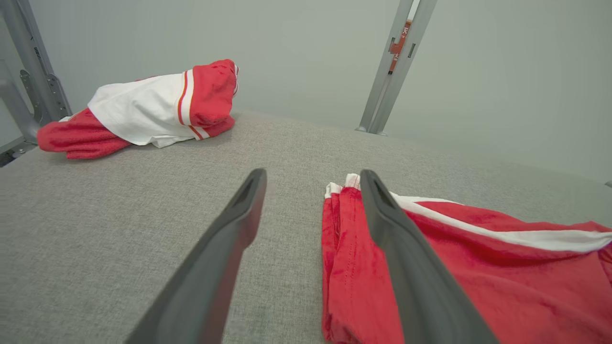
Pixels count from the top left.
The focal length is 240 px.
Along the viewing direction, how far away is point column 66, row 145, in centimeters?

The depth is 23.7 cm.

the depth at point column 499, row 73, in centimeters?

That's 61.7 cm.

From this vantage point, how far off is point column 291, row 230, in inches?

Point column 291, row 230 sits about 8.5 in away.

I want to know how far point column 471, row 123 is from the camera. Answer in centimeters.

About 70.5 cm.

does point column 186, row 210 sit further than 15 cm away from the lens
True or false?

True

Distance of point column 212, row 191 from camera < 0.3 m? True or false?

True

